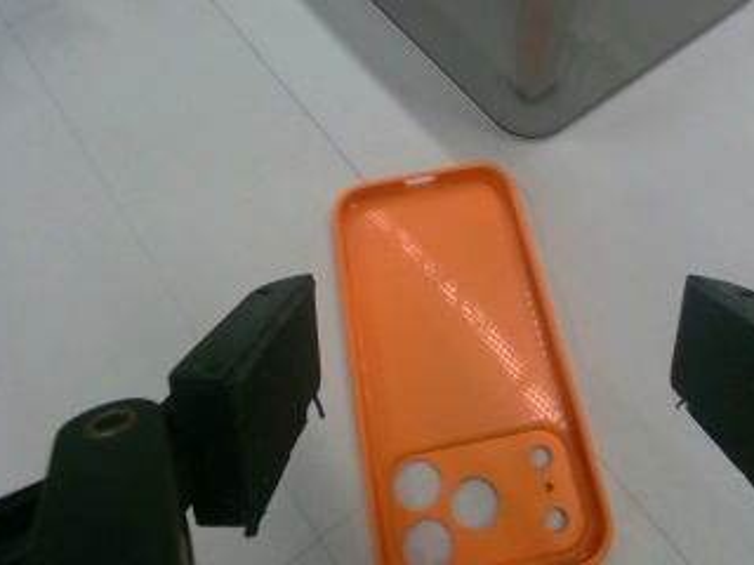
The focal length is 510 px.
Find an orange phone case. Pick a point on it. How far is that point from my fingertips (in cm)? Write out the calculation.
Where the fingertips would meet: at (489, 311), depth ≈ 11.2 cm
Orange phone case: at (470, 408), depth ≈ 18.6 cm
Ahead = object depth − fingertip depth = 18.6 − 11.2 = 7.4 cm
Right of the fingertips ≈ -0.1 cm
Down from the fingertips ≈ 4.0 cm
Straight-line distance = √(ahead² + right² + down²) = √(7.4² + (-0.1)² + 4.0²) = 8.4 cm
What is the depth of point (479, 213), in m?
0.215
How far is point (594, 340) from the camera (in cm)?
19.6
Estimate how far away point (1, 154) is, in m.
0.235
